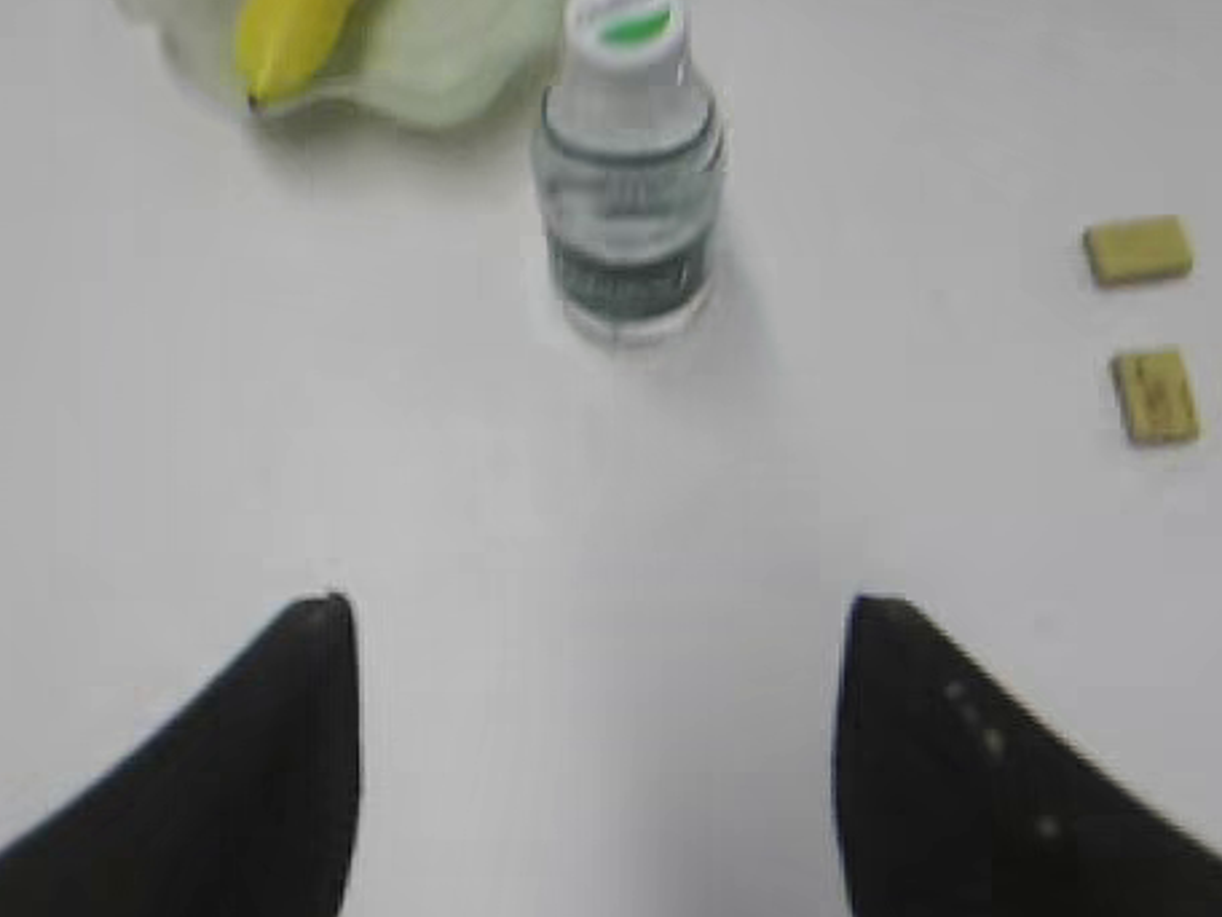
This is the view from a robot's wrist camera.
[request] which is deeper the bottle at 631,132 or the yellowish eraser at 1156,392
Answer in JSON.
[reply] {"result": "yellowish eraser"}
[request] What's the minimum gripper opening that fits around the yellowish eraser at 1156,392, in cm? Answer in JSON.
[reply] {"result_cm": 2.4}
